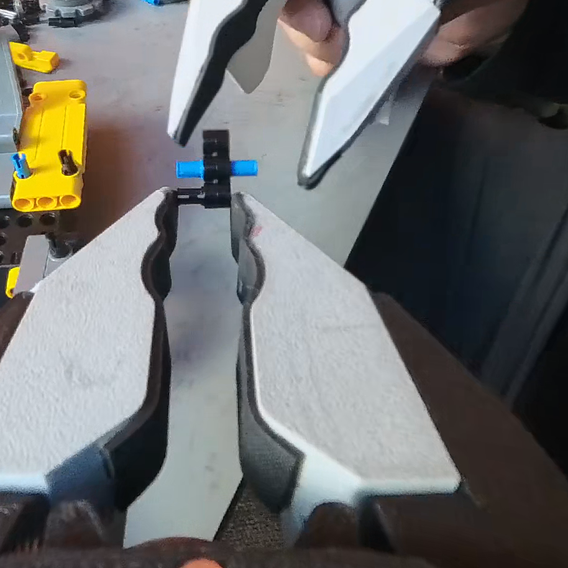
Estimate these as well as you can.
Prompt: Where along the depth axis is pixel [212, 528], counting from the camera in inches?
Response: 5.7 inches.

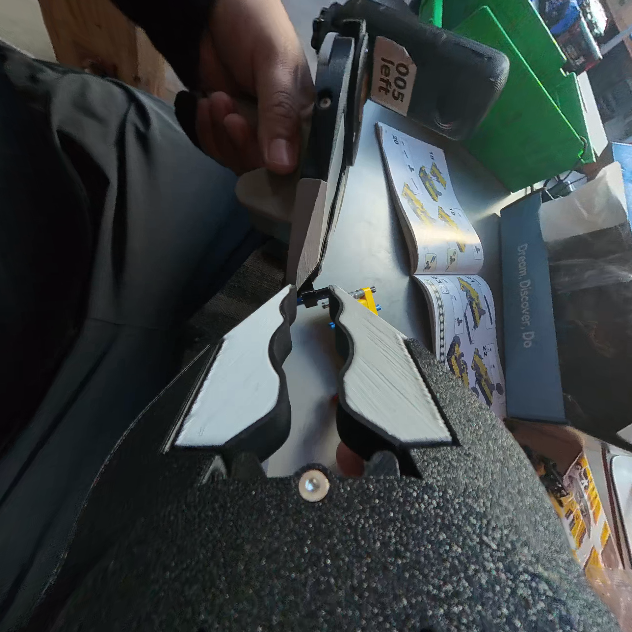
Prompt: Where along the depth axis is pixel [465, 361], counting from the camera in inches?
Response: 11.4 inches.

